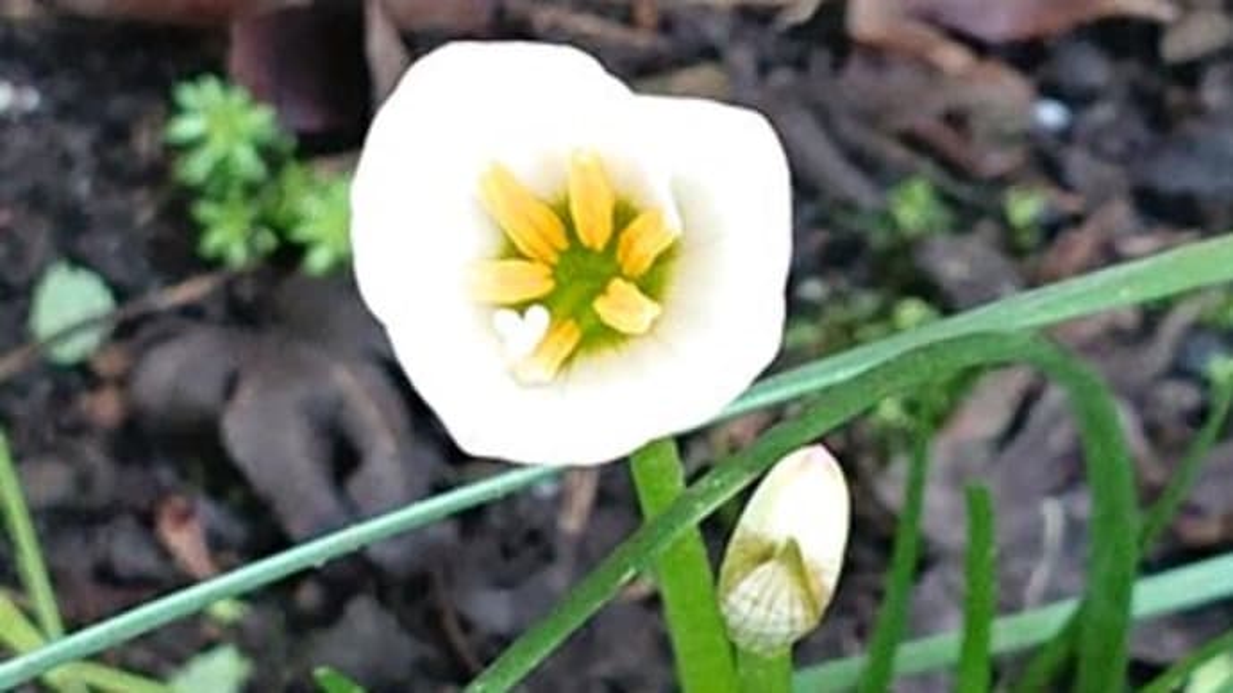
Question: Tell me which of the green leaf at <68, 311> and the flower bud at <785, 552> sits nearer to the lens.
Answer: The flower bud.

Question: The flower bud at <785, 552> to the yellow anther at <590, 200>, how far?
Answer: 1.3 in.

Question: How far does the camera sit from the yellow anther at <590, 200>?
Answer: 13.9 in.

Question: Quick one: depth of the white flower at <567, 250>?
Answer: 14.1 in.

